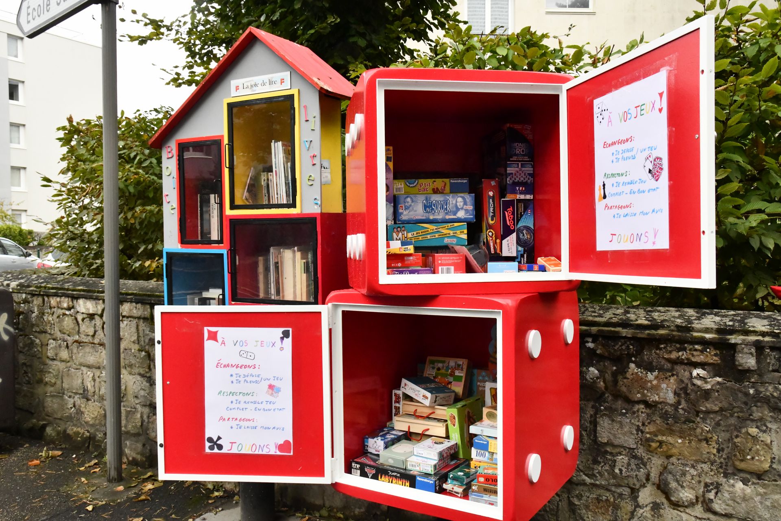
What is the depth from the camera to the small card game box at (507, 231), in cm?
256.4
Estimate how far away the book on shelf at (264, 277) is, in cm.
295.5
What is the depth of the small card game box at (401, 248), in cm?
229.9
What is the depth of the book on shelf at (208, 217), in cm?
314.5
